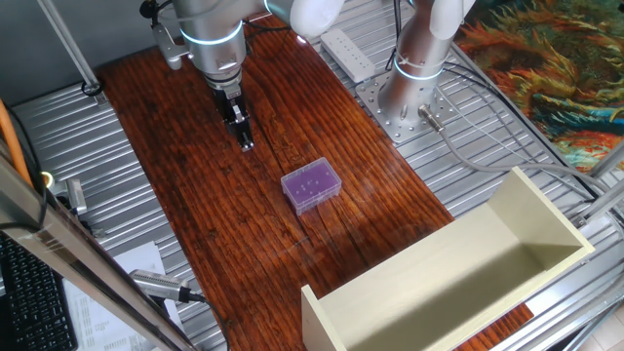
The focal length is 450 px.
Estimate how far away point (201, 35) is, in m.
0.696
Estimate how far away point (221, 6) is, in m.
0.661
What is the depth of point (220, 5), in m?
0.658
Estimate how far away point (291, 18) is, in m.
0.657
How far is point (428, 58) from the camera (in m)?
1.053
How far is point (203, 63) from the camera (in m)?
0.754
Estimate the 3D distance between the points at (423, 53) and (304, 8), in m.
0.486
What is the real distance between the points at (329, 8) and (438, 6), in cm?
35.0
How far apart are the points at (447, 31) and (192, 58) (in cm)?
56.0
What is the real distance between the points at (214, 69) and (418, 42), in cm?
49.9
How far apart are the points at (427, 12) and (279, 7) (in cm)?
41.3
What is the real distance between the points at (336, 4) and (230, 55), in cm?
19.6
